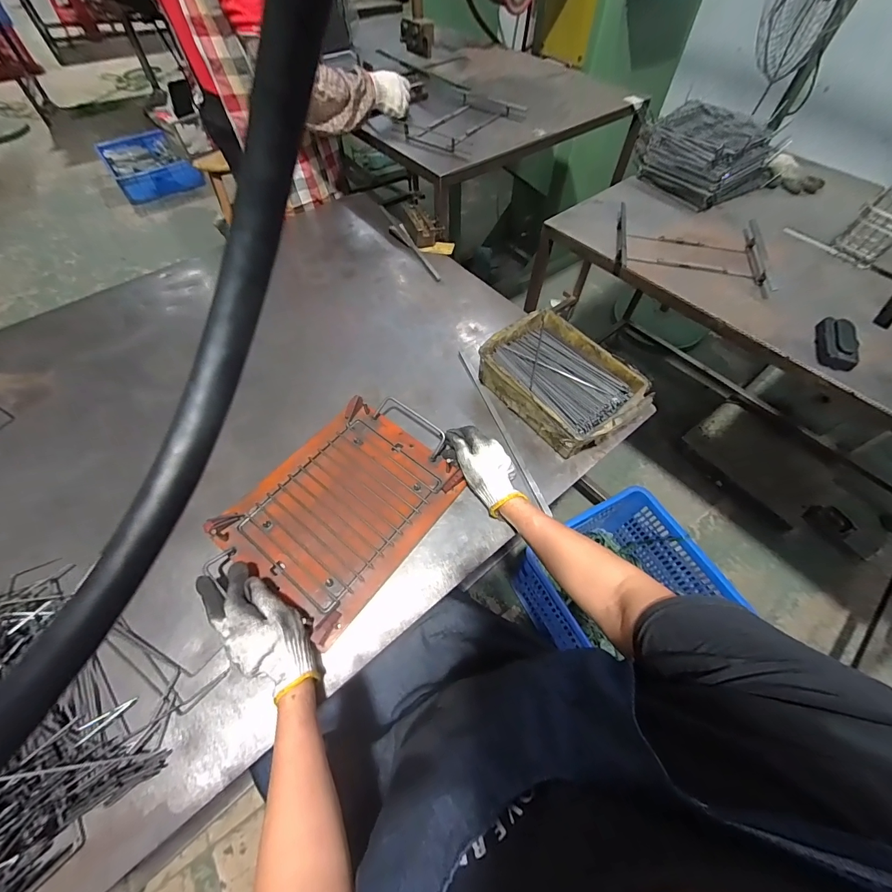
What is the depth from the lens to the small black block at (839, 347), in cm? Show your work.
Edges: (835, 318), (835, 371)
Physical size across the view ≈ 8.7 cm
Size in pixels = 371 - 318 = 53 px
Focal length ≈ 380 px
Depth = focal length × physical size / size in pixels = 380 × 8.7 / 53 = 62.4 cm
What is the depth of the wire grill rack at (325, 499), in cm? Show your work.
Edges: (394, 424), (263, 573)
Physical size across the view ≈ 29.7 cm
Size in pixels = √((394 - 263)² + (573 - 424)²) = 198 px
Depth = focal length × physical size / size in pixels = 380 × 29.7 / 198 = 57.0 cm
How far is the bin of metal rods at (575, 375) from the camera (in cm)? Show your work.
Edges: (506, 326), (618, 429)
Physical size across the view ≈ 26.6 cm
Size in pixels = √((618 - 506)² + (429 - 326)²) = 152 px
Depth = focal length × physical size / size in pixels = 380 × 26.6 / 152 = 66.5 cm
